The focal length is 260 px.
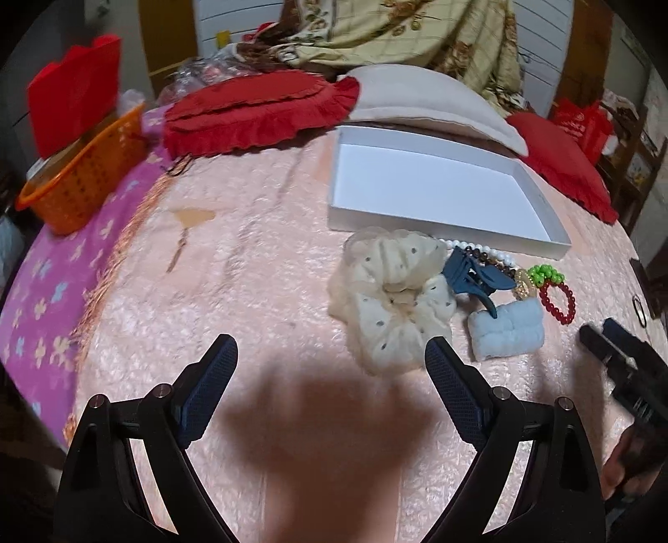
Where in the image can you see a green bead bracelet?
(545, 274)

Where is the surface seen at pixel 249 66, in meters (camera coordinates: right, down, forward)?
(-0.275, -0.704, 0.630)

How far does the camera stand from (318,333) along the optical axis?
0.20 meters

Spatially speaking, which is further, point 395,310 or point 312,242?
point 312,242

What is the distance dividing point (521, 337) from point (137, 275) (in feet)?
1.26

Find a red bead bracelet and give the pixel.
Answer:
[557, 301]

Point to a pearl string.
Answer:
[479, 250]

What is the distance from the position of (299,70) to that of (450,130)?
0.34 metres

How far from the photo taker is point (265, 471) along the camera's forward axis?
0.14 m

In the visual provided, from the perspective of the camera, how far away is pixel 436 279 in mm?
200

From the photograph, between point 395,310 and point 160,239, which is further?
point 160,239

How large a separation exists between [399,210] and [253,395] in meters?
0.24

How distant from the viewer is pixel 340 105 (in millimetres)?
387

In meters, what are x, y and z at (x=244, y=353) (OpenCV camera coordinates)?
(-0.069, 0.063, 0.191)

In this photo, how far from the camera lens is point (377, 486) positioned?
13.3 centimetres

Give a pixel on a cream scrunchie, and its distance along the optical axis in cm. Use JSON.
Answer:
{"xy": [392, 296], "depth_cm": 20.1}

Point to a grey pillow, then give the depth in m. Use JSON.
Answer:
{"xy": [434, 104], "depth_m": 0.378}

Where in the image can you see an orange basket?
(84, 171)

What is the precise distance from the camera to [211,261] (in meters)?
0.24

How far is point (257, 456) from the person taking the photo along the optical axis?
14.5 centimetres

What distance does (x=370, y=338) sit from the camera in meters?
0.17

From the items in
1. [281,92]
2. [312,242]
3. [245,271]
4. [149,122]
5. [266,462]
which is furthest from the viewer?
[149,122]

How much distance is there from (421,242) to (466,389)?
0.15 m
